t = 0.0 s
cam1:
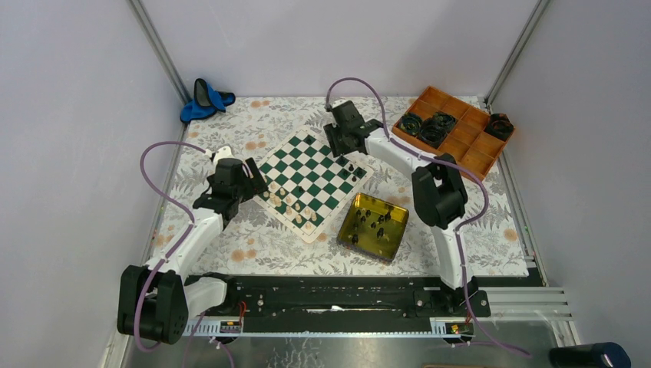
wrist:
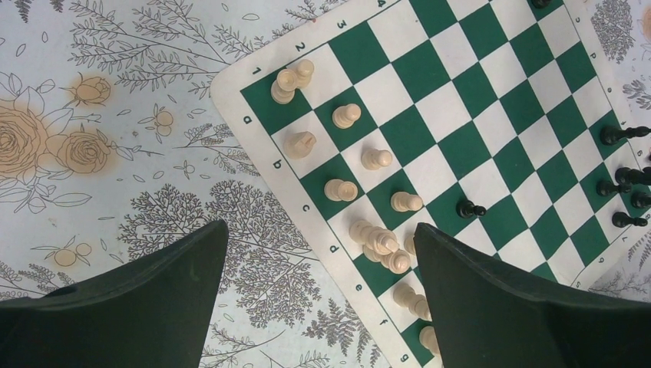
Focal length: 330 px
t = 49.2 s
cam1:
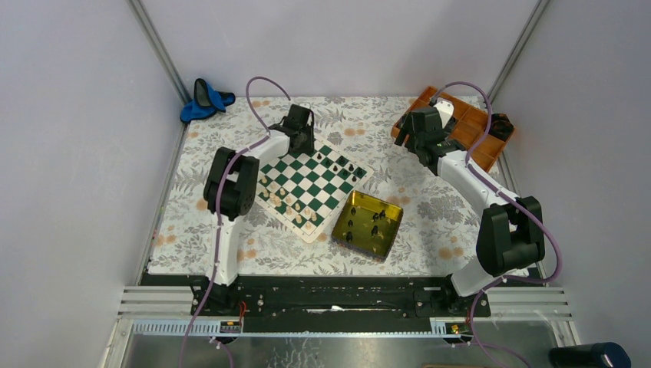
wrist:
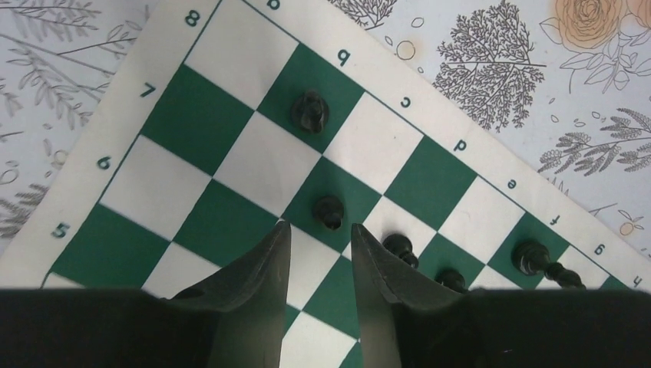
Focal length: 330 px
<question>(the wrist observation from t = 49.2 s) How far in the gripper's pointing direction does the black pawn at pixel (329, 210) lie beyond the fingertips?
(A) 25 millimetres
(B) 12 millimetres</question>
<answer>B</answer>
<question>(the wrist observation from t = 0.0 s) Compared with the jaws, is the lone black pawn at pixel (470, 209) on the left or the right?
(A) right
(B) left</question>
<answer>A</answer>
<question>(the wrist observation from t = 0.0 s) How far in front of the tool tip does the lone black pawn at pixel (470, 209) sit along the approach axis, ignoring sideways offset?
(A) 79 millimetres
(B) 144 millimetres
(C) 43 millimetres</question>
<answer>A</answer>
